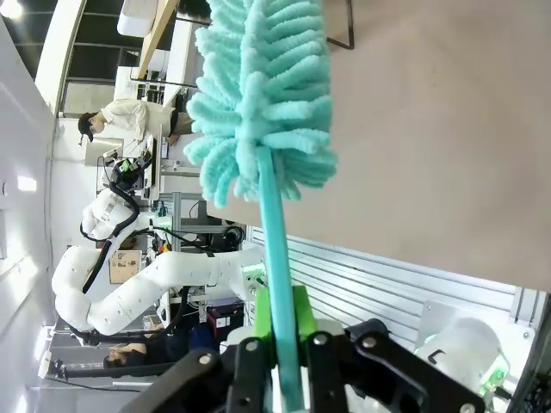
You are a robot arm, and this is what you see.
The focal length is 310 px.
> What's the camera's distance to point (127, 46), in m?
5.505 metres
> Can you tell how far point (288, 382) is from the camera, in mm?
108 millimetres
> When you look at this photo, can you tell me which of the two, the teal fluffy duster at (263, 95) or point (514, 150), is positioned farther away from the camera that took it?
Point (514, 150)
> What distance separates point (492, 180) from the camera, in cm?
30.6 centimetres
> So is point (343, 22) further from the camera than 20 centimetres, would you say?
Yes
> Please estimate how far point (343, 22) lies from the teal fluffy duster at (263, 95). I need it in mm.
521 millimetres
